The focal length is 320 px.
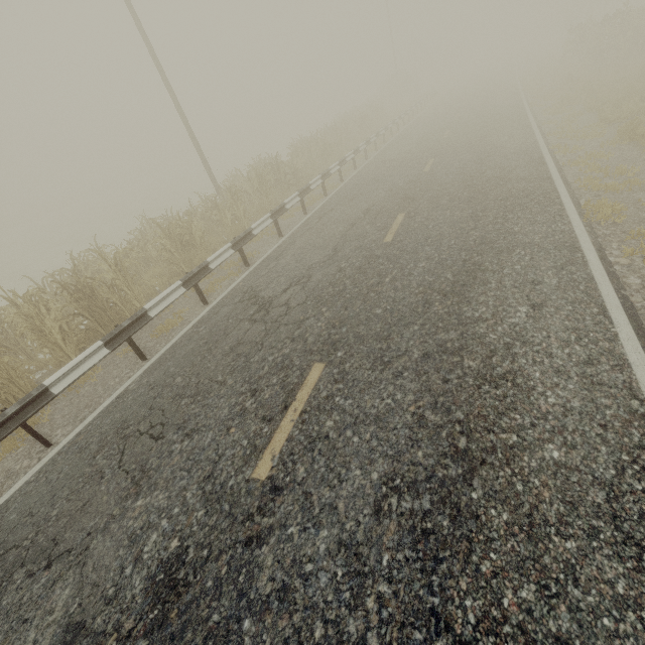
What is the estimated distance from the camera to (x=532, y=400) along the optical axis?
11.2 feet

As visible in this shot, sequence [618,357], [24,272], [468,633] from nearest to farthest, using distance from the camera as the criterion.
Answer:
[468,633] → [618,357] → [24,272]

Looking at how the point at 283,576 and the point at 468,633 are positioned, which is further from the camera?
the point at 283,576

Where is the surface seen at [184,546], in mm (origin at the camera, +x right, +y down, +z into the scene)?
(-1311, 2136, 3072)

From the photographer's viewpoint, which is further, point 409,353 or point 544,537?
point 409,353

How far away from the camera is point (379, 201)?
10266 millimetres

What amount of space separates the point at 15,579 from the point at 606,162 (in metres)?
13.9

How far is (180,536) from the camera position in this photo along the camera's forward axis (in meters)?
3.16

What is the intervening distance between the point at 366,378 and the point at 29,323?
712 centimetres

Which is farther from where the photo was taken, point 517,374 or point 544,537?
point 517,374

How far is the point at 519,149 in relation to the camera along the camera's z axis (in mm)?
11039

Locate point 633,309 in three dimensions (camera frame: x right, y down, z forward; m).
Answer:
(4.10, -0.17, 4.25)

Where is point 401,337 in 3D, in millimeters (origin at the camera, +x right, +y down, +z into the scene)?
(1153, 213, 4699)

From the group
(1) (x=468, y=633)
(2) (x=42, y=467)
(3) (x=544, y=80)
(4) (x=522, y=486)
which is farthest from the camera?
(3) (x=544, y=80)

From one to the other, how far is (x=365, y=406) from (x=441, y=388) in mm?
925

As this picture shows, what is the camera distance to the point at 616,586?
218 cm

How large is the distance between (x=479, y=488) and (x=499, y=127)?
666 inches

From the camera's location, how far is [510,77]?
32.0 metres

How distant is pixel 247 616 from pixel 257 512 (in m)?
0.77

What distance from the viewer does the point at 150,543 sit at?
3.19m
